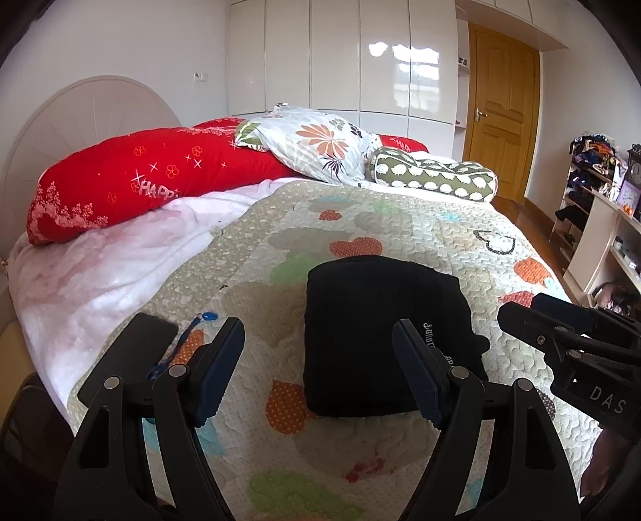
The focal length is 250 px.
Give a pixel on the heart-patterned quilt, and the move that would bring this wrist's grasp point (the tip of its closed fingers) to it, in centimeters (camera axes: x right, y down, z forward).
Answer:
[401, 224], offset (17.3, -11.3, 35.6)

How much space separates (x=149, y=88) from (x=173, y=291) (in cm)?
167.0

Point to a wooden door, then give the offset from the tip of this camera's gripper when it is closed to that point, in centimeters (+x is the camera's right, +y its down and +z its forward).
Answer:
(501, 108), offset (207.5, -176.9, 165.5)

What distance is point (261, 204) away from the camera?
22.33 inches

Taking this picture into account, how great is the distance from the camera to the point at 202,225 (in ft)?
1.64

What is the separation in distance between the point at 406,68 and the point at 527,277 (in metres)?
2.03

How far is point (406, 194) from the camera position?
654mm

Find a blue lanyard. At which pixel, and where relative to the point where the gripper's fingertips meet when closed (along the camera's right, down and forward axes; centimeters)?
(182, 338), offset (-16.5, 5.8, 12.8)

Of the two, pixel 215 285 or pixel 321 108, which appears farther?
pixel 321 108

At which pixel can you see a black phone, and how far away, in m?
(132, 353), 0.222 m

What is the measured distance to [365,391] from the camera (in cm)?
17.6

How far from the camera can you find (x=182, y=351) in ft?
0.80

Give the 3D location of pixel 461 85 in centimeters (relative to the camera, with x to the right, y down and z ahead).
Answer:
(154.9, -189.5, 179.9)

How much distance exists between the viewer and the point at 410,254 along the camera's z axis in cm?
41.2

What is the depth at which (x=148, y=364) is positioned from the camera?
0.22 meters

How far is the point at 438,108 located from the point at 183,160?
2024 millimetres

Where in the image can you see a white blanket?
(112, 272)

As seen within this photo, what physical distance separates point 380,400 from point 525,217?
2.88 metres

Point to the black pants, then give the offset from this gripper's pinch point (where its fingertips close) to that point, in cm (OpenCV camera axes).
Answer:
(381, 329), offset (6.0, 2.8, 9.1)

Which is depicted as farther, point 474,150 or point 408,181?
point 474,150

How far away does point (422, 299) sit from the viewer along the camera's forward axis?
0.25 meters

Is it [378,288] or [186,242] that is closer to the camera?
[378,288]

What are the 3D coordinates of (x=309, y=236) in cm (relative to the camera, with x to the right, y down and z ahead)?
(-1.5, -4.8, 45.7)
